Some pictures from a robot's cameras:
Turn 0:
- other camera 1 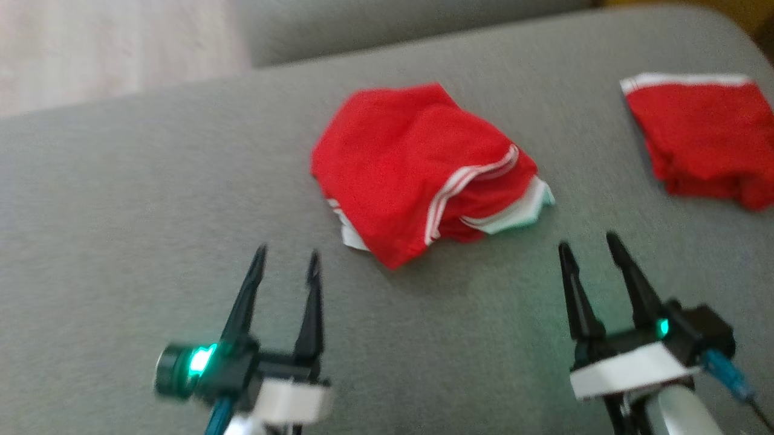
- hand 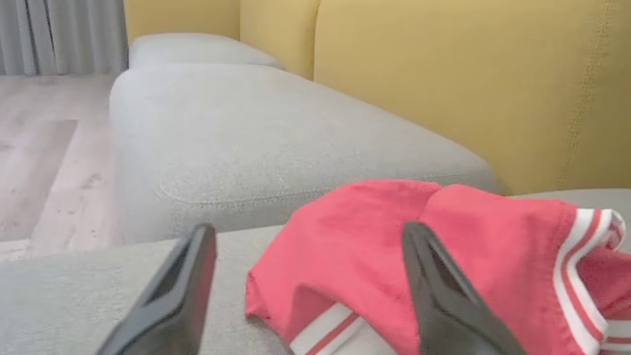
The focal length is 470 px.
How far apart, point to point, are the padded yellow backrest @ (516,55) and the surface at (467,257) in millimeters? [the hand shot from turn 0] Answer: 667
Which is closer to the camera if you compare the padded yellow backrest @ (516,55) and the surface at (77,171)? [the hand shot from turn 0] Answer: padded yellow backrest @ (516,55)
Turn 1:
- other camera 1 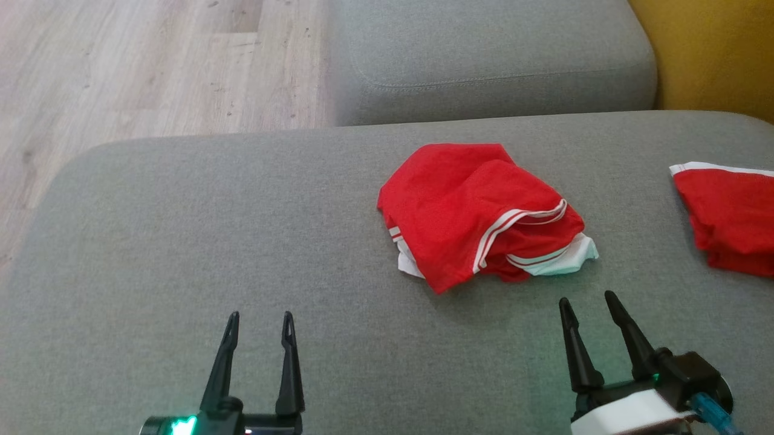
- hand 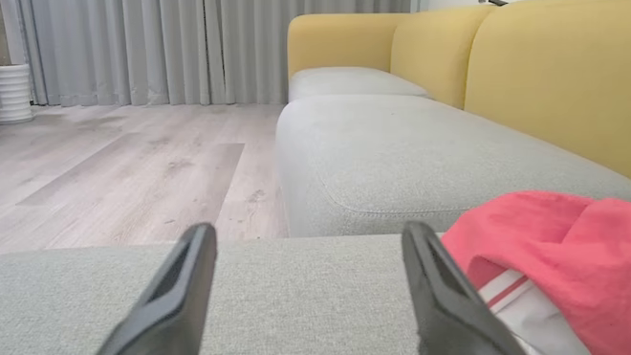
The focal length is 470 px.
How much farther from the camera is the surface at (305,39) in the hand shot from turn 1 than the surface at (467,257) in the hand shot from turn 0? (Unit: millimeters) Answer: 2656
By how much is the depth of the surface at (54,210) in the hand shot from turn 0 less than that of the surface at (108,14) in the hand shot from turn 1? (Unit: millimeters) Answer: 2161
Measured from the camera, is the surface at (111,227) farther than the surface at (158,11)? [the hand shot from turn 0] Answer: No.
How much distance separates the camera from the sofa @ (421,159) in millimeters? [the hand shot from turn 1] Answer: 811
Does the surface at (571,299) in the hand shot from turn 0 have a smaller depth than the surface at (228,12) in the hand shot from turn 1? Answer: Yes.
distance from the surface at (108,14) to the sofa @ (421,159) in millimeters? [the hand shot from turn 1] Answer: 3317
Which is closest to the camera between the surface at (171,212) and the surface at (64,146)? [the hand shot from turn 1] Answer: surface at (171,212)
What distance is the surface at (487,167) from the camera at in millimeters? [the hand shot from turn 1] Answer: 775
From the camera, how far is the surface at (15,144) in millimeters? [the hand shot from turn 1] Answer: 2380
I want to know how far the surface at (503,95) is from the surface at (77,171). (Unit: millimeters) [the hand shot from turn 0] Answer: 1321
